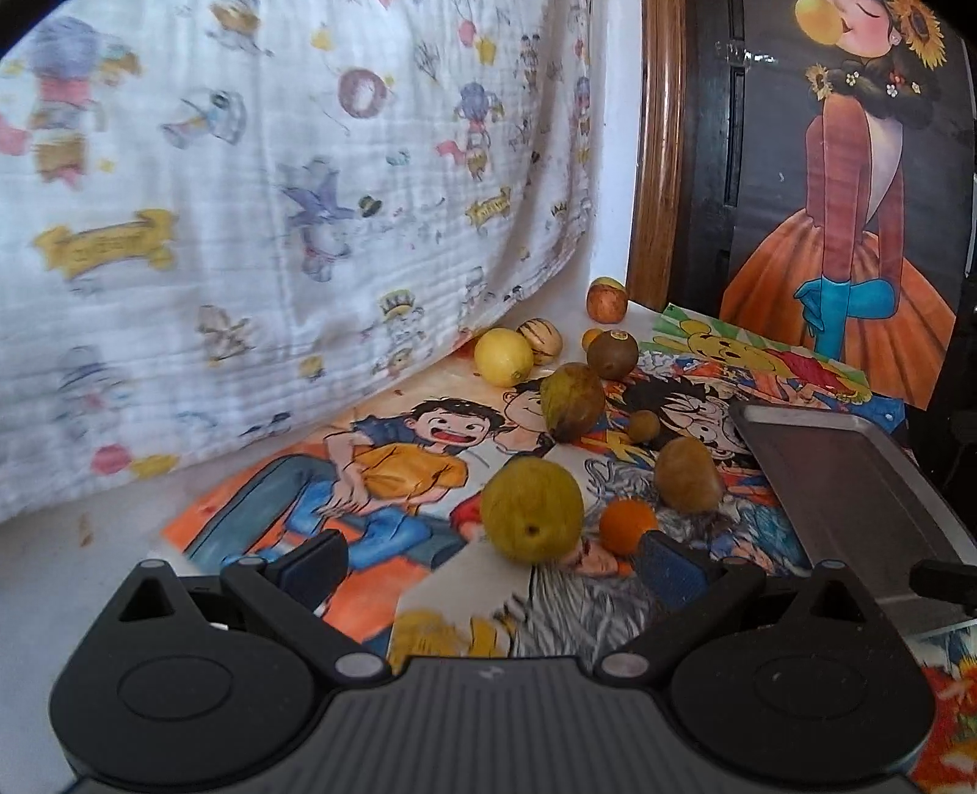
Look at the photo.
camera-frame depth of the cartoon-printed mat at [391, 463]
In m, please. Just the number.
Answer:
0.302
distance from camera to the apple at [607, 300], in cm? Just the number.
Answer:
63.7
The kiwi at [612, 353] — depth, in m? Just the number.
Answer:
0.446
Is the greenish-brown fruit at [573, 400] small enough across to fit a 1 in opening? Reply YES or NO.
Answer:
NO
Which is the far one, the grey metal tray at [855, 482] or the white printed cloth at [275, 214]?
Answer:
grey metal tray
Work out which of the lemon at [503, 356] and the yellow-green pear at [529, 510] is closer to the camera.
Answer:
yellow-green pear
